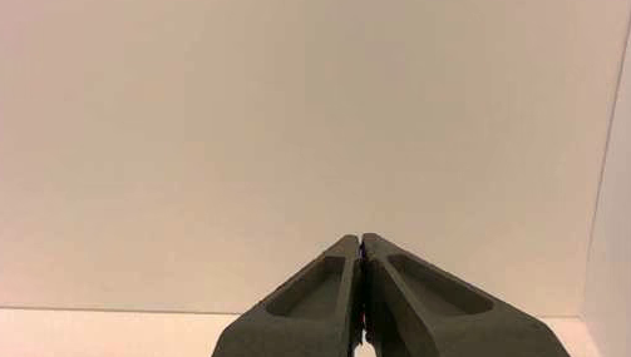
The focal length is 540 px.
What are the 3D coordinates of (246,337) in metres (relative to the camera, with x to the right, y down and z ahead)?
(-0.010, 0.024, 0.082)

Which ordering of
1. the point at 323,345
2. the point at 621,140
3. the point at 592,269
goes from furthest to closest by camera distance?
the point at 592,269 > the point at 621,140 > the point at 323,345

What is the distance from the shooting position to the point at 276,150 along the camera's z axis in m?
0.599

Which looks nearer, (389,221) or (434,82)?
(434,82)

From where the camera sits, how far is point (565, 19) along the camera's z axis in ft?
1.694

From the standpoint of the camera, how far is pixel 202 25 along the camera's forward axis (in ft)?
1.804

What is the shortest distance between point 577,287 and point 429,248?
18.9 cm

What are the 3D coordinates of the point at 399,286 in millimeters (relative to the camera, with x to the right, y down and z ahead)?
(16, 20, 101)

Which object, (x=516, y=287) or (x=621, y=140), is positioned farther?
(x=516, y=287)

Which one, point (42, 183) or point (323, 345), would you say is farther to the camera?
point (42, 183)

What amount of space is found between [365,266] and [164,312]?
2.072ft

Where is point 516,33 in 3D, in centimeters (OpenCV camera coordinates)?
(20.3, -14.7, 52.6)

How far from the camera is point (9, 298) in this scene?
72.0 centimetres

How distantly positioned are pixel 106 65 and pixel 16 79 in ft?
0.347

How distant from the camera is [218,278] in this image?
67.7cm

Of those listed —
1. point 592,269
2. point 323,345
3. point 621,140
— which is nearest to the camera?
point 323,345

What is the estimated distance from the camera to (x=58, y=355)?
638mm

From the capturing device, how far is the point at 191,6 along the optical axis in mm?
543

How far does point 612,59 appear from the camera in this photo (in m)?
0.529

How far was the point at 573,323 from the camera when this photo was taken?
0.650m

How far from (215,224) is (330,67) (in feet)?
0.778

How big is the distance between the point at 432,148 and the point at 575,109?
155mm

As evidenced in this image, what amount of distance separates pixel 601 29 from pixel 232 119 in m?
0.393
